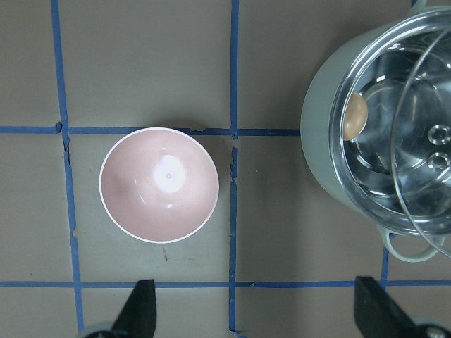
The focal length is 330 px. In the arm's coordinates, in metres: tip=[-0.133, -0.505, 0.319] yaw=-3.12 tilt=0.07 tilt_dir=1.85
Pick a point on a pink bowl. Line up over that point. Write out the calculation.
Pink bowl: pixel (158, 182)
Spot straight below the gripper: (232, 171)
Offset right in the picture ≈ -0.105 m
Offset up in the picture ≈ -0.014 m
Picture right, in the arm's axes = (cos(yaw), sin(yaw)) = (cos(-3.12), sin(-3.12)) = (-1.000, -0.022)
Picture up, in the arm's axes = (-sin(yaw), cos(yaw)) = (0.022, -1.000)
Move = offset right * picture right + offset up * picture up = -0.105 * (-1.000, -0.022) + (-0.014) * (0.022, -1.000) = (0.105, 0.016) m
Goal = tip + move = (-0.133, -0.505) + (0.105, 0.016) = (-0.028, -0.489) m
Distance to move = sqrt(0.105^2 + 0.016^2) = 0.106 m
Lined up to begin with (within 0.02 m)? 0.106 >= 0.02, so no
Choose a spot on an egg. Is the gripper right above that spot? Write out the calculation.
Egg: pixel (356, 114)
Spot straight below the gripper: (232, 171)
Offset right in the picture ≈ 0.149 m
Offset up in the picture ≈ 0.082 m
Picture right, in the arm's axes = (cos(yaw), sin(yaw)) = (cos(-3.12), sin(-3.12)) = (-1.000, -0.022)
Picture up, in the arm's axes = (-sin(yaw), cos(yaw)) = (0.022, -1.000)
Move = offset right * picture right + offset up * picture up = 0.149 * (-1.000, -0.022) + 0.082 * (0.022, -1.000) = (-0.147, -0.085) m
Goal = tip + move = (-0.133, -0.505) + (-0.147, -0.085) = (-0.280, -0.590) m
Distance to move = sqrt((-0.147)^2 + (-0.085)^2) = 0.170 m
Lined up (within 0.02 m)? 0.170 >= 0.02, so no
